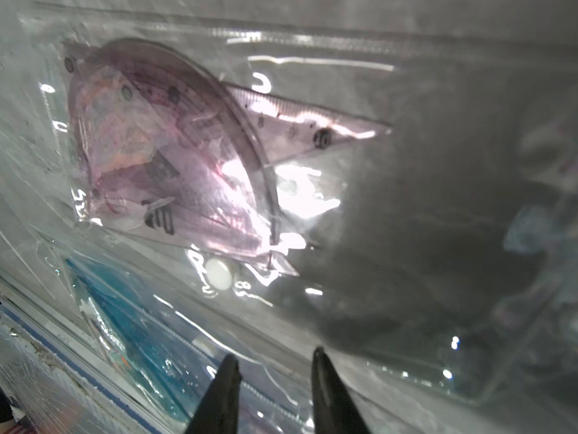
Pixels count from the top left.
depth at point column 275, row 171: 8.2 centimetres
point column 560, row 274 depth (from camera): 6.6 centimetres
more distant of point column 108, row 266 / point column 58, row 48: Point column 108, row 266
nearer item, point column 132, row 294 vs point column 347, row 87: Point column 347, row 87
